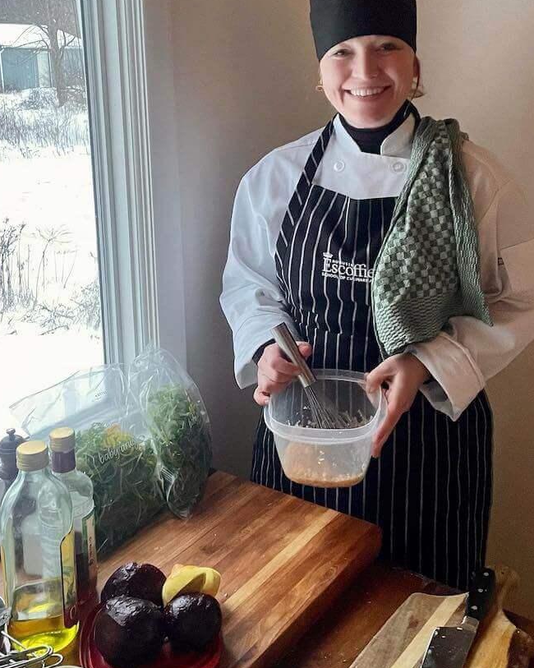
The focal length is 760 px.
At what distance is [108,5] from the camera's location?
3.69 ft

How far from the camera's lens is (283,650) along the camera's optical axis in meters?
0.86

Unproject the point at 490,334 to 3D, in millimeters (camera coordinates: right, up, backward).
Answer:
(321, 0, -1080)

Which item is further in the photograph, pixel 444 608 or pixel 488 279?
pixel 488 279

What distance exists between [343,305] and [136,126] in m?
0.42

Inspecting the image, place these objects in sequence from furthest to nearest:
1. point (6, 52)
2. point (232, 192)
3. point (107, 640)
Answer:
point (232, 192)
point (6, 52)
point (107, 640)

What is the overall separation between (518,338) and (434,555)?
0.39 m

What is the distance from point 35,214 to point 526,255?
0.72 metres

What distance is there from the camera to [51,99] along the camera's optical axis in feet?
3.59

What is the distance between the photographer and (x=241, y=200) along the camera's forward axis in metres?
1.26

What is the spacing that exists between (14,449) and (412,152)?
69cm

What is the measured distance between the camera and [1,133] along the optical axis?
103 centimetres

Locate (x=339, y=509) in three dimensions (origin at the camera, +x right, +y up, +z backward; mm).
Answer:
(117, -282, -1210)

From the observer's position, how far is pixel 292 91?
149 centimetres

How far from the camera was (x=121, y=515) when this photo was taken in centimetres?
102

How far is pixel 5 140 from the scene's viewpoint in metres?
1.04

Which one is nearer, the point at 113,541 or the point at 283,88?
the point at 113,541

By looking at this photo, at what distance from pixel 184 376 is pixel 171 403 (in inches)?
2.4

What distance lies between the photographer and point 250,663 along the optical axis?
0.81 m

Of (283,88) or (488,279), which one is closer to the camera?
(488,279)

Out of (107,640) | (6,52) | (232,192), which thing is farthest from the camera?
(232,192)

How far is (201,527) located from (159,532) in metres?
0.06

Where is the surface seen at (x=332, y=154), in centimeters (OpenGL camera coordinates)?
(10, 28, -119)
